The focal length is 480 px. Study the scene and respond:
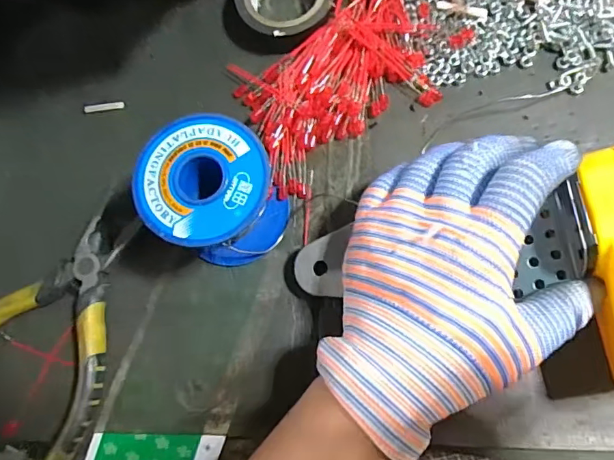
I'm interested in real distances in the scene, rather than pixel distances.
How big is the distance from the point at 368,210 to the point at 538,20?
16.7 centimetres

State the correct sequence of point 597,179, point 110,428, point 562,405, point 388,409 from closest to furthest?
1. point 388,409
2. point 597,179
3. point 562,405
4. point 110,428

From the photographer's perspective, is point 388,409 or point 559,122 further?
point 559,122

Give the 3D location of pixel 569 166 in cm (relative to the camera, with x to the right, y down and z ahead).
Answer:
(11.5, -2.8, 20.3)

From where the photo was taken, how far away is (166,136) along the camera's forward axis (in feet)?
0.756

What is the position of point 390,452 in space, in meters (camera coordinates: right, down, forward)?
(0.032, 0.086, 0.183)

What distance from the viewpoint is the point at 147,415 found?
0.256m

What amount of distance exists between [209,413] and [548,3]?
1.003ft

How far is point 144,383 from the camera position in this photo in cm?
26.0

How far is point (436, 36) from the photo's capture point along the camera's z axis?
0.923 ft

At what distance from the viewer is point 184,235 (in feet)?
0.711

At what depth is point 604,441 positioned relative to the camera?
228 mm

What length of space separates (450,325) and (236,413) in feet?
0.424

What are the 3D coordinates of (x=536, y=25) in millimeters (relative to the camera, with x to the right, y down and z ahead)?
(136, -122, 277)

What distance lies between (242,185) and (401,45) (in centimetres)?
13.8

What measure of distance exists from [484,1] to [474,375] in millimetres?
222

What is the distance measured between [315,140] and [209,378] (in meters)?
0.145

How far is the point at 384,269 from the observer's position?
0.205 meters

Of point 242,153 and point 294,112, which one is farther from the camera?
point 294,112

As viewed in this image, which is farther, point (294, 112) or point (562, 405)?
point (294, 112)

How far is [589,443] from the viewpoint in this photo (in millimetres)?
228

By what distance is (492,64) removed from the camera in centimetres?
27.7

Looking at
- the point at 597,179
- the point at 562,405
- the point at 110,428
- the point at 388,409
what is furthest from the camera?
the point at 110,428
